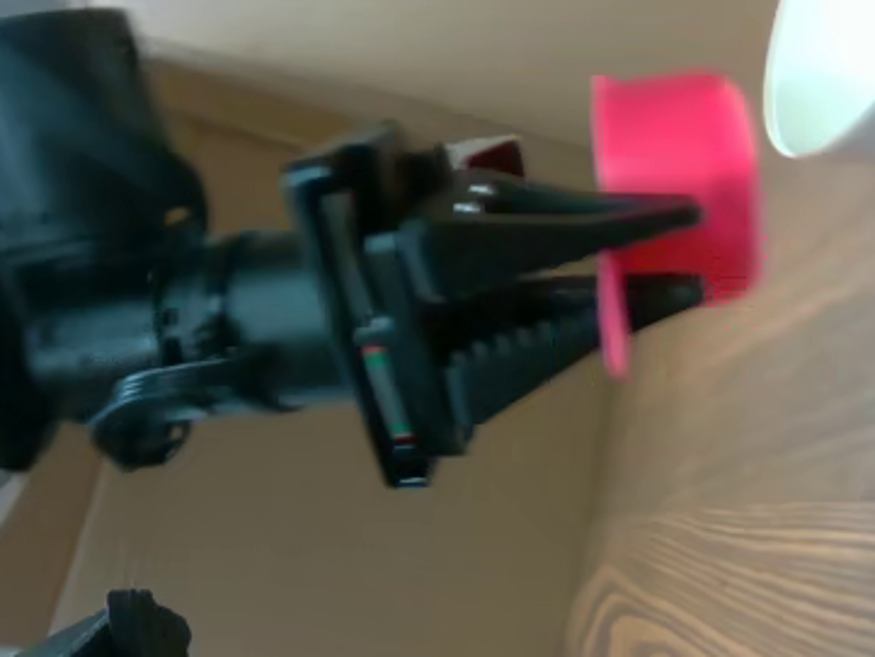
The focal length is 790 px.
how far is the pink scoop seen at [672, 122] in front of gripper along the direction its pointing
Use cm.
18.3 centimeters
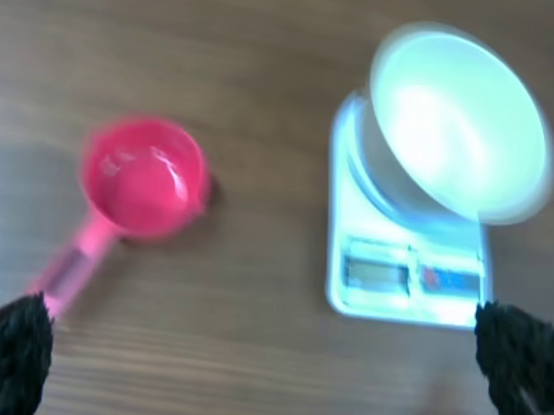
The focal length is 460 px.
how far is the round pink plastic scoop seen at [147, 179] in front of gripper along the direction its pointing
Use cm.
25.2 centimeters
